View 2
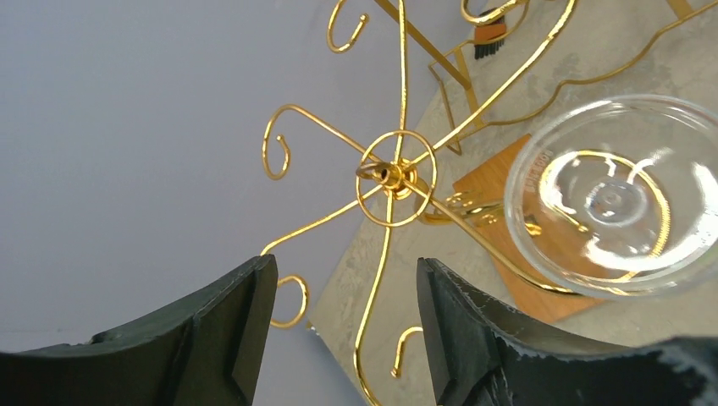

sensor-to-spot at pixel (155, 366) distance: 62 mm
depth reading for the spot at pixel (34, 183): 385 mm
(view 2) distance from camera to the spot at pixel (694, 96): 389 mm
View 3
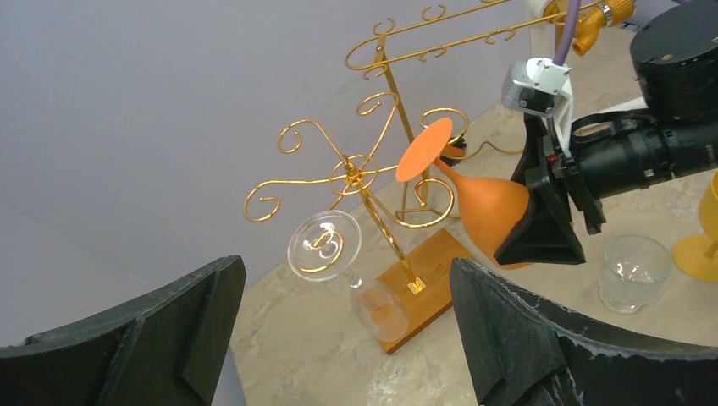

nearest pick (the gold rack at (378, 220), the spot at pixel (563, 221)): the spot at pixel (563, 221)
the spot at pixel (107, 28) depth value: 451 mm
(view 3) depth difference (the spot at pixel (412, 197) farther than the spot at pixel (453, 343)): 199 mm
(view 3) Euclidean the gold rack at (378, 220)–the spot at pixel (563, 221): 243 mm
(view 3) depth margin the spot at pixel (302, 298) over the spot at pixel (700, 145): 467 mm
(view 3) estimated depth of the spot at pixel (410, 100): 727 mm
